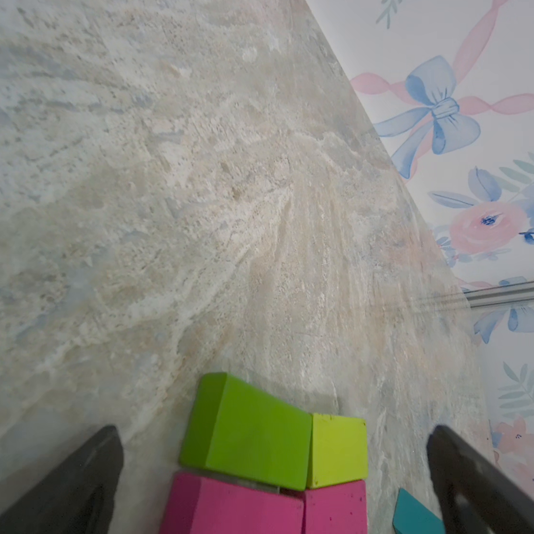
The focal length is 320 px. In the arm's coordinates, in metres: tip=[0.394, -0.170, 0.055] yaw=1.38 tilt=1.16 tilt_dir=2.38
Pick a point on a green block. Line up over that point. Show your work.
Green block: at (246, 439)
Spot straight below the gripper: (214, 433)
Offset right in the picture ~ 0.016 m
Offset up in the picture ~ -0.003 m
Picture right, in the arm's axes = (cos(yaw), sin(yaw)) = (cos(1.38), sin(1.38)) = (0.190, 0.982)
Picture up, in the arm's axes = (-sin(yaw), cos(yaw)) = (-0.982, 0.190)
Move = offset right * picture right + offset up * picture up = 0.016 * (0.190, 0.982) + (-0.003) * (-0.982, 0.190) = (0.006, 0.015) m
New position = tip + move = (0.394, -0.170) + (0.006, 0.015) = (0.400, -0.155) m
Length of the move = sqrt(0.006**2 + 0.015**2) = 0.016 m
Lined up before the move (within 0.02 m)? 0.016 < 0.02, so yes
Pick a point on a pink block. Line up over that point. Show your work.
Pink block: at (211, 509)
Spot straight below the gripper: (214, 433)
Offset right in the picture ~ 0.001 m
Offset up in the picture ~ -0.020 m
Picture right, in the arm's axes = (cos(yaw), sin(yaw)) = (cos(1.38), sin(1.38)) = (0.190, 0.982)
Picture up, in the arm's axes = (-sin(yaw), cos(yaw)) = (-0.982, 0.190)
Move = offset right * picture right + offset up * picture up = 0.001 * (0.190, 0.982) + (-0.020) * (-0.982, 0.190) = (0.020, -0.003) m
New position = tip + move = (0.394, -0.170) + (0.020, -0.003) = (0.414, -0.173) m
Length of the move = sqrt(0.020**2 + (-0.003)**2) = 0.02022 m
Lined up before the move (within 0.02 m)? 0.02022 >= 0.02, so no
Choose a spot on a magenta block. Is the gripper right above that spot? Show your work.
Magenta block: at (336, 505)
Spot straight below the gripper: (214, 433)
Offset right in the picture ~ 0.081 m
Offset up in the picture ~ -0.033 m
Picture right, in the arm's axes = (cos(yaw), sin(yaw)) = (cos(1.38), sin(1.38)) = (0.190, 0.982)
Picture up, in the arm's axes = (-sin(yaw), cos(yaw)) = (-0.982, 0.190)
Move = offset right * picture right + offset up * picture up = 0.081 * (0.190, 0.982) + (-0.033) * (-0.982, 0.190) = (0.048, 0.073) m
New position = tip + move = (0.394, -0.170) + (0.048, 0.073) = (0.442, -0.097) m
Length of the move = sqrt(0.048**2 + 0.073**2) = 0.087 m
Lined up (within 0.02 m)? 0.087 >= 0.02, so no
